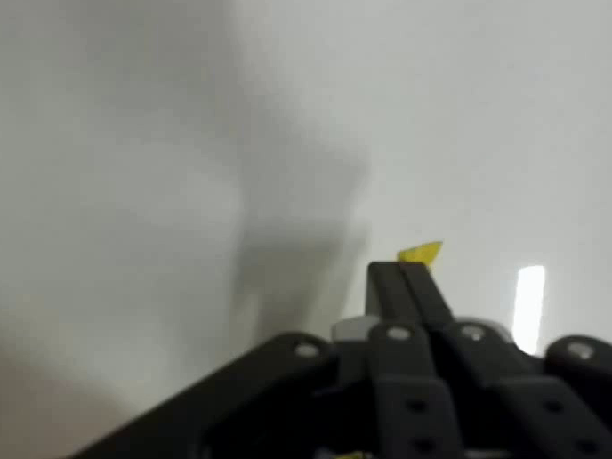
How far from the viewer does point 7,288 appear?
18.8cm

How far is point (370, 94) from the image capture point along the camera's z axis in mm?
186

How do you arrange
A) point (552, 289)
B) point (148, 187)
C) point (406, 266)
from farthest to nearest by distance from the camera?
point (552, 289)
point (148, 187)
point (406, 266)

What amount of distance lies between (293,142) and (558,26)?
0.08m

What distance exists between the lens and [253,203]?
193 mm

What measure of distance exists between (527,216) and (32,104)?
0.501 ft

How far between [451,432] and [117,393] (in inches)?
5.75

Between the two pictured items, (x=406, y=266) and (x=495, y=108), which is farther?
(x=495, y=108)

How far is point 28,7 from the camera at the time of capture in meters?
0.16

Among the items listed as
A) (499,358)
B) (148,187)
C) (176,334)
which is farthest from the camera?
(176,334)

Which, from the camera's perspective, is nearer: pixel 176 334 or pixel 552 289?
pixel 176 334

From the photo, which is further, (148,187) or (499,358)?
(148,187)

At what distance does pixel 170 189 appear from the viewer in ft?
0.61

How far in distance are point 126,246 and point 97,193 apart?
0.02 meters

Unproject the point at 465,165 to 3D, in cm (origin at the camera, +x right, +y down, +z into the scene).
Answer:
(4.9, -1.9, 20.2)

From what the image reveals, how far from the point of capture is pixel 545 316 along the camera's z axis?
0.23 m

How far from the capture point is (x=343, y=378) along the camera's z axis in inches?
4.83

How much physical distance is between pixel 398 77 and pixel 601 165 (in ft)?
0.25

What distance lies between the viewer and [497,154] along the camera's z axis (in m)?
0.20

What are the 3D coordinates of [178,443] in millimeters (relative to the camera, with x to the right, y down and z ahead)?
(-19, 31, 94)

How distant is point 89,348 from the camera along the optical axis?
20.2 cm

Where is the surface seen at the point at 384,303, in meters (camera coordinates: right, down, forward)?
(0.017, 0.016, 0.144)

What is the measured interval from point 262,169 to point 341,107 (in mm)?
28
